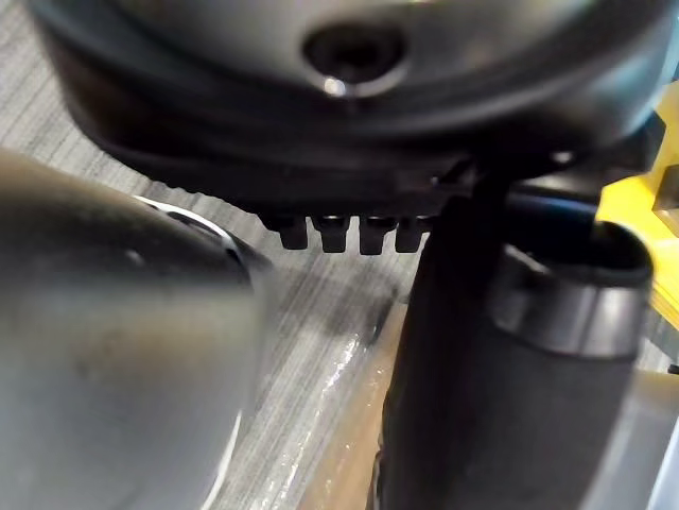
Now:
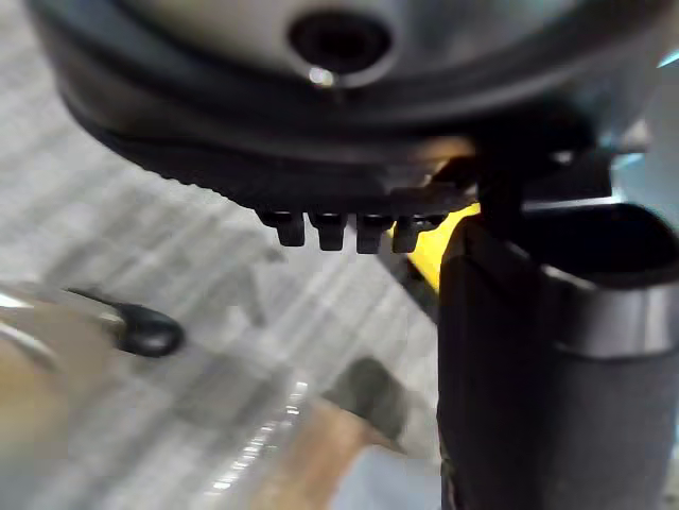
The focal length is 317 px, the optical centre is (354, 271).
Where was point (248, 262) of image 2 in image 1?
hidden
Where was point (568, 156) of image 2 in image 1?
on the gripper
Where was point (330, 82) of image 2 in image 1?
moved
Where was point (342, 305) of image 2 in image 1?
hidden
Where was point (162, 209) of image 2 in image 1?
hidden
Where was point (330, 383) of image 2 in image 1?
[377, 288]
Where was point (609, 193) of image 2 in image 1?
moved
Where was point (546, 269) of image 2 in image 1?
on the gripper
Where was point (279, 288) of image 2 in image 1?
hidden
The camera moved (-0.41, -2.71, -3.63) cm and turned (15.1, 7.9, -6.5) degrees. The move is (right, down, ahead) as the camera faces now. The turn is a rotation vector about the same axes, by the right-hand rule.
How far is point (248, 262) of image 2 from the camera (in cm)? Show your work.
Same point in image 1: hidden, so can't triangulate
Depth by eye: about 62.5 cm
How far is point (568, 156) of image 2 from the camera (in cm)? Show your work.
Same point in image 1: it moves with the camera, so can't triangulate
Depth by eye: about 5.2 cm
